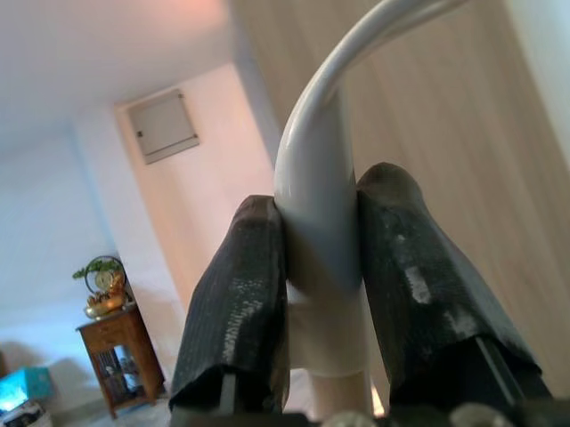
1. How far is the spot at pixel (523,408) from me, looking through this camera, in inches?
approximately 2.7 inches
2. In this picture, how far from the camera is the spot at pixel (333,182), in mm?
approximately 79 millimetres
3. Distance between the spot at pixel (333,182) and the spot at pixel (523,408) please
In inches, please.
approximately 2.2 inches
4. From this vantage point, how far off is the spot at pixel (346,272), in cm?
approximately 8.5 centimetres
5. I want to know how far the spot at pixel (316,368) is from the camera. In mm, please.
approximately 95 millimetres
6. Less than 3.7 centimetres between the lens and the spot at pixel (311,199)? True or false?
false
